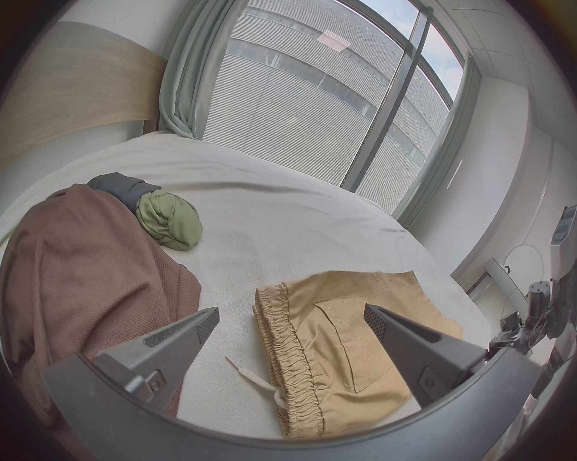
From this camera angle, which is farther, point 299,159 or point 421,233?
point 421,233

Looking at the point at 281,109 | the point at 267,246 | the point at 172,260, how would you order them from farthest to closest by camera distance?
the point at 281,109 > the point at 267,246 > the point at 172,260

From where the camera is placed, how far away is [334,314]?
0.608ft

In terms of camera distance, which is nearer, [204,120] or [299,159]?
[204,120]

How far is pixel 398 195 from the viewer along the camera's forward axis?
1.488 meters

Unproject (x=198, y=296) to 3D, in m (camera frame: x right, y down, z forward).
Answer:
(-0.108, 0.079, 0.162)

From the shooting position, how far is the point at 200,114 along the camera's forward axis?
772 mm

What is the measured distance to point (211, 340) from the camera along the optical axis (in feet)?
0.441

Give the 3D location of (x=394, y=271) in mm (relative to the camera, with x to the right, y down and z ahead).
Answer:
(320, 123, 405)

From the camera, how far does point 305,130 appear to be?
1.084 m

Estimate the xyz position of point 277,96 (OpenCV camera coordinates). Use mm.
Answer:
(-76, -967, 900)

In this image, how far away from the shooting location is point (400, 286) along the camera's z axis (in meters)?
0.325

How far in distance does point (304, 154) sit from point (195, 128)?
2.737ft

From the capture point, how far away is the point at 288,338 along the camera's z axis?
133 mm

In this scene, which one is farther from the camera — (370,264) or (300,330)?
(370,264)

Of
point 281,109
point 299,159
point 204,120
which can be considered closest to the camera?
point 204,120

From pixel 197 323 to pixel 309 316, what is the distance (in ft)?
0.449

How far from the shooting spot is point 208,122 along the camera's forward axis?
35.08 inches

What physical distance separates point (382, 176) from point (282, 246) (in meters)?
1.511

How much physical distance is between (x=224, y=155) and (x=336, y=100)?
1.007 metres

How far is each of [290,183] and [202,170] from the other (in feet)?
1.229

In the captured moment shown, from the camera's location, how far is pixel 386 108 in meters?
0.987

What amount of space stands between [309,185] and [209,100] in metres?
0.862
